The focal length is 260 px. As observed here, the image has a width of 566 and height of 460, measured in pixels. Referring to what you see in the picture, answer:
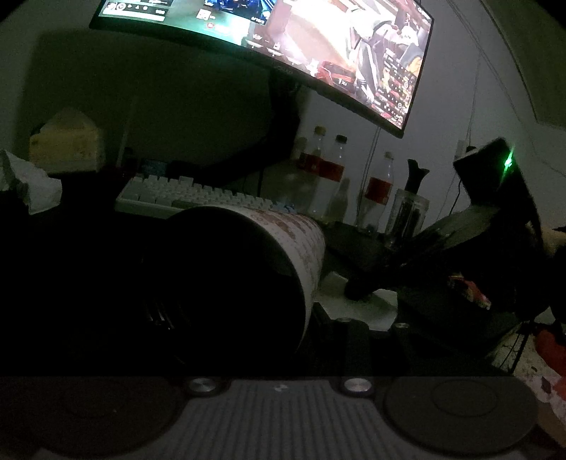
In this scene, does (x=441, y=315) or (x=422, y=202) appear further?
(x=422, y=202)

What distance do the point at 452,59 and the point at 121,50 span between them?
1.13 meters

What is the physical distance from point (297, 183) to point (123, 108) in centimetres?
49.5

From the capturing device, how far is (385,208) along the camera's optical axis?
78.9 centimetres

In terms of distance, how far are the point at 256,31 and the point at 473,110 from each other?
1.05 meters

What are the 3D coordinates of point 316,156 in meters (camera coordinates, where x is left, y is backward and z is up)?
(-0.090, -0.650, 0.234)

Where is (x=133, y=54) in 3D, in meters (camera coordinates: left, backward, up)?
(0.340, -0.412, 0.442)

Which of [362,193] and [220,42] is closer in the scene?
[220,42]

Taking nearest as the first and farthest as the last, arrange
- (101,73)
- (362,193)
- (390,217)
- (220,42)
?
(220,42) < (101,73) < (390,217) < (362,193)

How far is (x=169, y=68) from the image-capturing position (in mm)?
462

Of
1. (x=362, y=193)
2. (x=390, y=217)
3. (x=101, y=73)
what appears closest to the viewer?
(x=101, y=73)

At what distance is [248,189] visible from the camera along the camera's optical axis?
0.66 metres

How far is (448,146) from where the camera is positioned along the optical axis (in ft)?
2.73

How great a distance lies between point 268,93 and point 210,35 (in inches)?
11.96

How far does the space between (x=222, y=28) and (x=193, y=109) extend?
0.27 m

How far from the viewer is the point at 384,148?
750mm

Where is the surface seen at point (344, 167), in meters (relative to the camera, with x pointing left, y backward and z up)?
(-0.186, -0.739, 0.234)

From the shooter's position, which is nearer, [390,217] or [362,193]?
[390,217]

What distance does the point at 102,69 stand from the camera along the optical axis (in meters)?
0.40

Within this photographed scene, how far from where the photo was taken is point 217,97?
53.2cm

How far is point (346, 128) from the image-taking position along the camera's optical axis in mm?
691

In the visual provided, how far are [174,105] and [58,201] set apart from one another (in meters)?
0.37

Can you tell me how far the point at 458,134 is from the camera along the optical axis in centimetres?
82.9
